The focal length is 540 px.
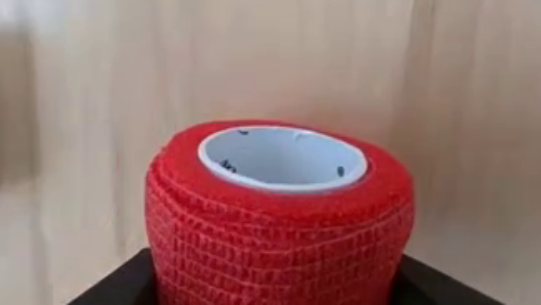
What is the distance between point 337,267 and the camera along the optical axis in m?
0.081

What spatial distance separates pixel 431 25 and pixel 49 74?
0.092 meters

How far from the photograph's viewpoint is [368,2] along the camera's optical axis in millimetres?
113

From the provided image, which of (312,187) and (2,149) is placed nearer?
(312,187)

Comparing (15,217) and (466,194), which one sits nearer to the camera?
(466,194)

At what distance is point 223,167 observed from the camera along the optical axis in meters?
0.097

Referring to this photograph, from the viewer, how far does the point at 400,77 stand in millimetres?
116

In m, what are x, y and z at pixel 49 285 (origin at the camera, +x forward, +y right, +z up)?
(0.156, -0.067, -0.040)

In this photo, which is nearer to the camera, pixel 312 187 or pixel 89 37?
pixel 312 187

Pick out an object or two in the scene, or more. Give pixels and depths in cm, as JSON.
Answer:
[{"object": "red roll", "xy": [280, 284], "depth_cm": 8.0}]

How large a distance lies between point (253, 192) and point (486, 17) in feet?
0.199

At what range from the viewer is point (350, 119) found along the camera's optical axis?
4.75 inches

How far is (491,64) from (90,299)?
0.087m

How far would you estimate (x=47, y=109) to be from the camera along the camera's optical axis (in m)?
0.139

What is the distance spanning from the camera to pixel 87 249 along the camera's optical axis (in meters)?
0.148

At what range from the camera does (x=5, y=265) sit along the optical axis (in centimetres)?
15.8

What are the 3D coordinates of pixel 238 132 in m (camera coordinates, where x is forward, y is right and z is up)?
(0.103, -0.006, 0.004)
